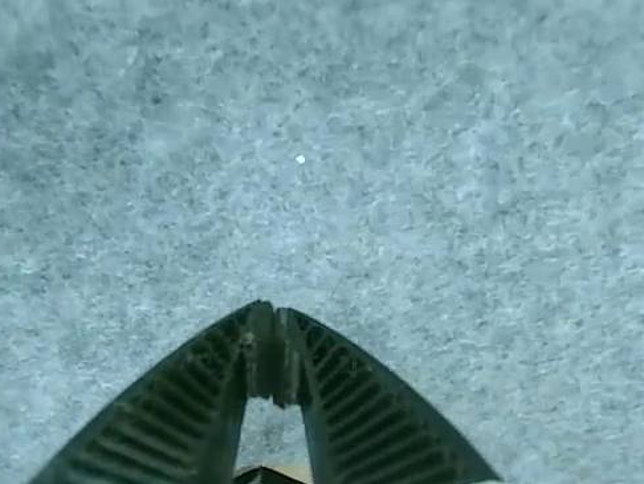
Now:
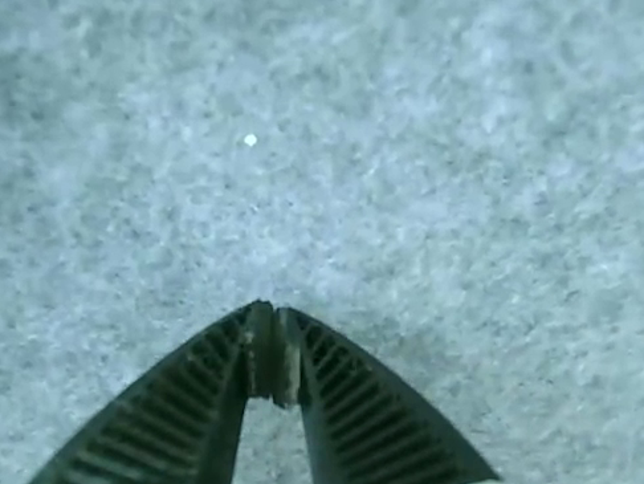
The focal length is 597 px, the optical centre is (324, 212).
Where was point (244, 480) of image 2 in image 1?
hidden
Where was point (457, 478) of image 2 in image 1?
on the gripper
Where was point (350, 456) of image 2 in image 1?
on the gripper
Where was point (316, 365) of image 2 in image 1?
on the gripper
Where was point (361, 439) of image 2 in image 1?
on the gripper
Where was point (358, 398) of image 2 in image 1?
on the gripper
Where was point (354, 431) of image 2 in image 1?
on the gripper
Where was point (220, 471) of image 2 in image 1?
on the gripper
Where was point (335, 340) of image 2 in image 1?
on the gripper
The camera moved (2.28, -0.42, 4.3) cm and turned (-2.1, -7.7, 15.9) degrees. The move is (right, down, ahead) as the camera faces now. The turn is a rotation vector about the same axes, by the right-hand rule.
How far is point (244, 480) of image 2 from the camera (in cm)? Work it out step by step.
Match in image 1: hidden, so can't triangulate
Depth ≈ 14.9 cm
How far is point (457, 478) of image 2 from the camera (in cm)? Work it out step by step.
Match in image 1: it moves with the camera, so can't triangulate
Depth ≈ 8.6 cm
